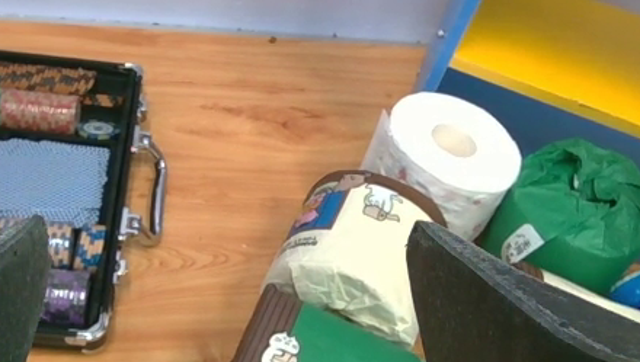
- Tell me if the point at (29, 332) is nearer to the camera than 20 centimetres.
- yes
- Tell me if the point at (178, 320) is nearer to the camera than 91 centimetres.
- yes
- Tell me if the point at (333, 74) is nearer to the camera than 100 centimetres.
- yes
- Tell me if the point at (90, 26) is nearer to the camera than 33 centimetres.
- no
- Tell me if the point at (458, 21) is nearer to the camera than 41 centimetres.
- no
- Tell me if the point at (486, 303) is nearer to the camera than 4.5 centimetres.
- no
